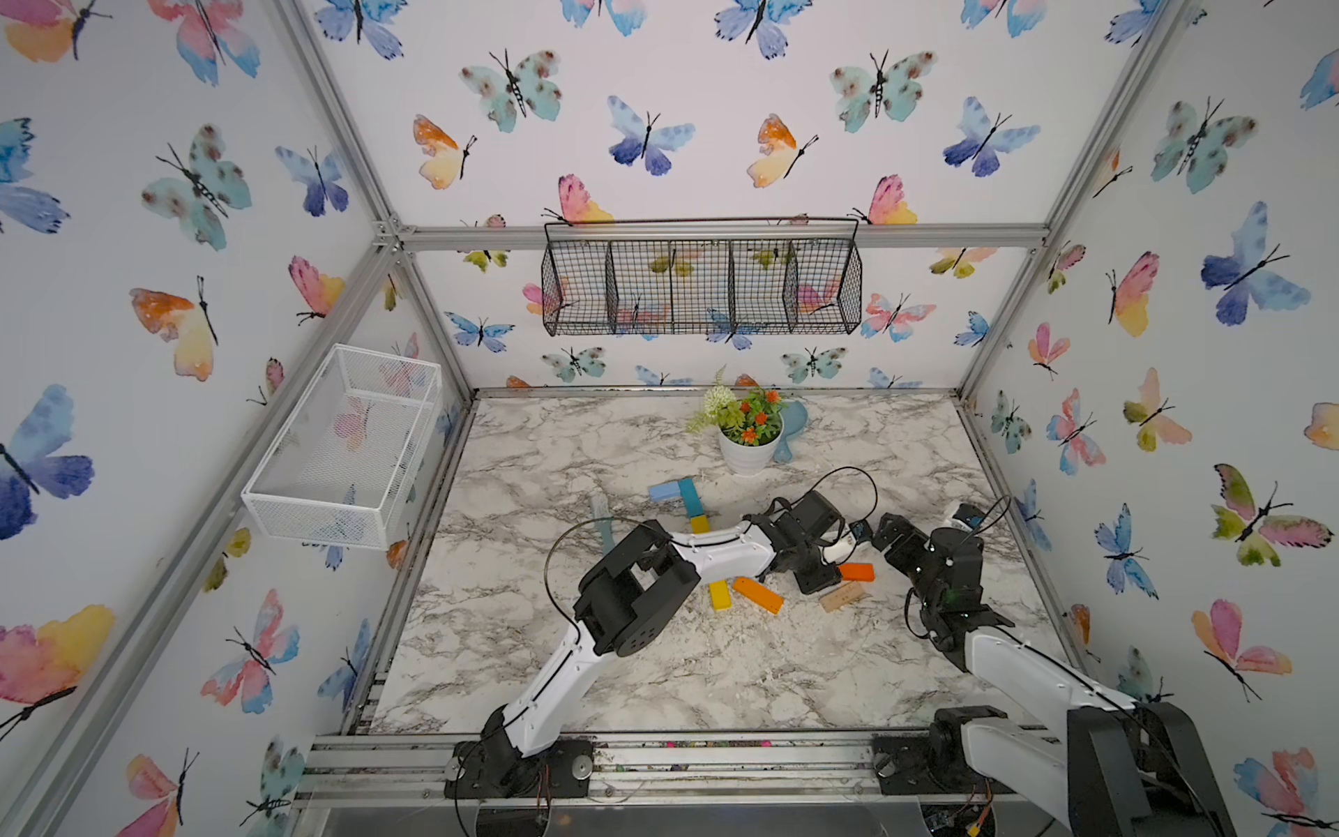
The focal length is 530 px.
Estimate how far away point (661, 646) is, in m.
0.87
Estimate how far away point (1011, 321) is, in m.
1.08
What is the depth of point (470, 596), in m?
0.93
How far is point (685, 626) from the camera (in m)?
0.89
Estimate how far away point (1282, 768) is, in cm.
59.0
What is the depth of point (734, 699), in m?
0.82
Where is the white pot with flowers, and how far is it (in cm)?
(748, 425), 98.9 cm
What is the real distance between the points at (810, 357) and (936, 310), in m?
0.28
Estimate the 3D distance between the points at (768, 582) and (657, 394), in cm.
53.9
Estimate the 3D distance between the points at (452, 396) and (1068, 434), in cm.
127.2
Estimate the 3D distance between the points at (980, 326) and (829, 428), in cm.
38.7
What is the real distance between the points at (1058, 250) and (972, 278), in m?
0.14
